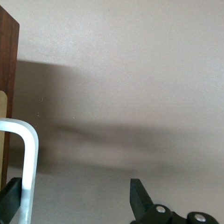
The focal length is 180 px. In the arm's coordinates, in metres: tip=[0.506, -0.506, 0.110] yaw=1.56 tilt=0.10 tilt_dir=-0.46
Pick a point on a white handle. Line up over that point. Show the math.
White handle: at (30, 154)
Going straight down, the gripper lands at: (85, 140)
Error right in the picture ≈ -0.032 m
Error up in the picture ≈ 0.037 m (measured in the arm's xy plane; from this camera angle, the point appears below the landing spot)
Picture right, in the arm's axes = (cos(yaw), sin(yaw)) = (cos(1.56), sin(1.56)) = (0.011, 1.000)
Picture up, in the arm's axes = (-sin(yaw), cos(yaw)) = (-1.000, 0.011)
Move = error right · picture right + error up · picture up = -0.032 · (0.011, 1.000) + 0.037 · (-1.000, 0.011) = (-0.037, -0.032) m
Target = tip + move = (0.506, -0.506) + (-0.037, -0.032) = (0.469, -0.538) m
Length of the move = √((-0.037)² + (-0.032)²) = 0.049 m
Already lined up (within 0.02 m)? 0.049 ≥ 0.02, so no
